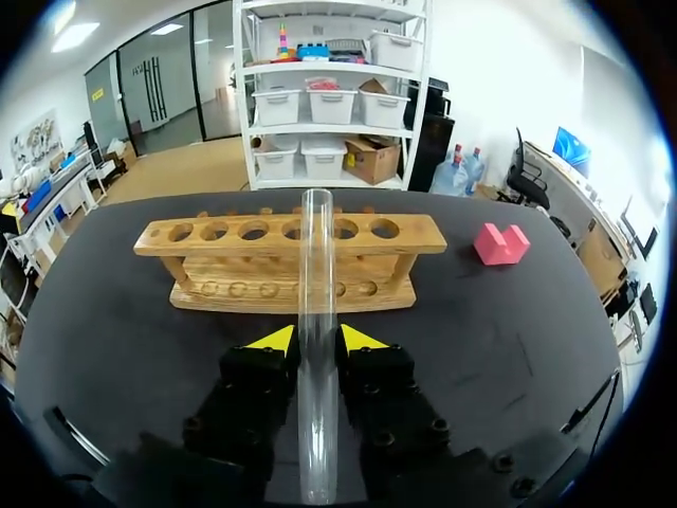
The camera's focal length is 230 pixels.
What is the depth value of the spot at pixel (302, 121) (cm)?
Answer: 127.1 centimetres
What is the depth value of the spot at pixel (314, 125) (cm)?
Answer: 123.8 centimetres
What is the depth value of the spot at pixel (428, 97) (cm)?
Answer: 136.1 centimetres
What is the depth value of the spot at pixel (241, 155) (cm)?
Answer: 232.9 centimetres
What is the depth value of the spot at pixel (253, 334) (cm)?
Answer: 17.7 centimetres
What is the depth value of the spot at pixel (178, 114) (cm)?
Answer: 245.8 centimetres
